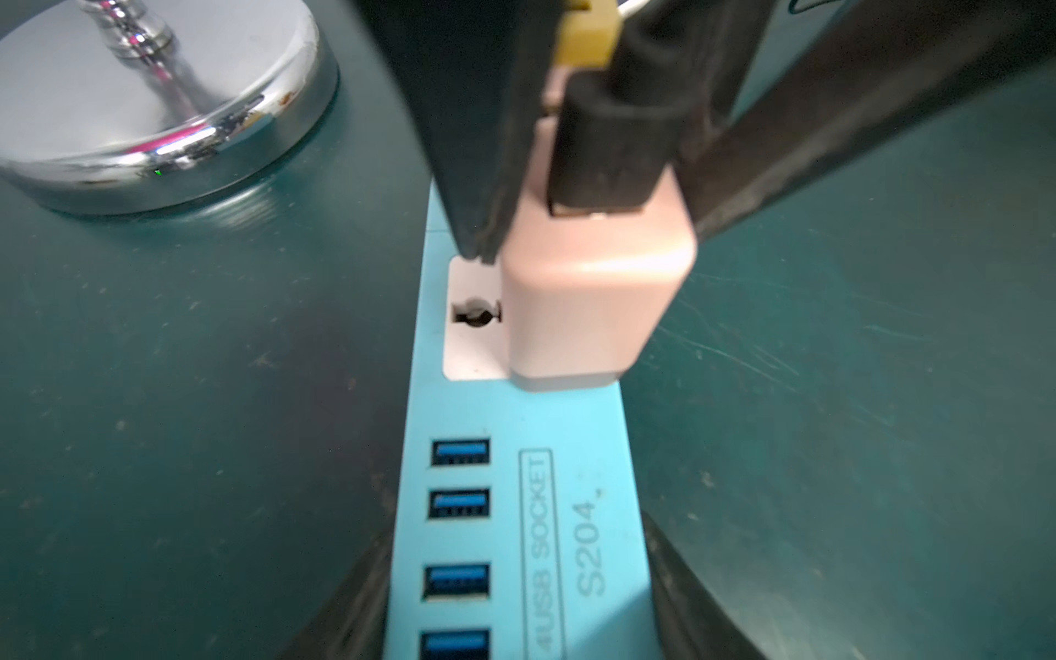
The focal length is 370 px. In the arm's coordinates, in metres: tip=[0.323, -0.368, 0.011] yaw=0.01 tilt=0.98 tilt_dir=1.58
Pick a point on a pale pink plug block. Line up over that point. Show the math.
Pale pink plug block: at (589, 309)
Going straight down, the gripper lands at: (523, 532)
Gap right in the image: about 0.009 m
Gap up in the image: about 0.029 m
Image right, in the arm's axes = (cos(yaw), sin(yaw)) = (cos(0.01), sin(0.01)) = (1.000, 0.010)
Image up, in the arm's axes = (-sin(yaw), cos(yaw)) = (-0.010, 1.000)
Move = gap right * image right + gap up * image up = 0.009 * (1.000, 0.010) + 0.029 * (-0.010, 1.000) = (0.009, 0.029) m
Target = tip + move = (0.323, -0.368) + (0.009, 0.029) = (0.332, -0.339) m
Length of the move = sqrt(0.009^2 + 0.029^2) = 0.030 m
Lined up already (within 0.02 m)? 0.030 >= 0.02, so no
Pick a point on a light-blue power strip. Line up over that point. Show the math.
Light-blue power strip: at (576, 469)
Going straight down, the gripper lands at: (523, 532)
Gap right in the image: about 0.010 m
Gap up in the image: about 0.011 m
Image right, in the arm's axes = (cos(yaw), sin(yaw)) = (cos(0.01), sin(0.01)) = (1.000, 0.010)
Image up, in the arm's axes = (-sin(yaw), cos(yaw)) = (-0.010, 1.000)
Move = gap right * image right + gap up * image up = 0.010 * (1.000, 0.010) + 0.011 * (-0.010, 1.000) = (0.010, 0.011) m
Target = tip + move = (0.323, -0.368) + (0.010, 0.011) = (0.333, -0.357) m
Length of the move = sqrt(0.010^2 + 0.011^2) = 0.015 m
Lined up already (within 0.02 m)? 0.015 < 0.02, so yes
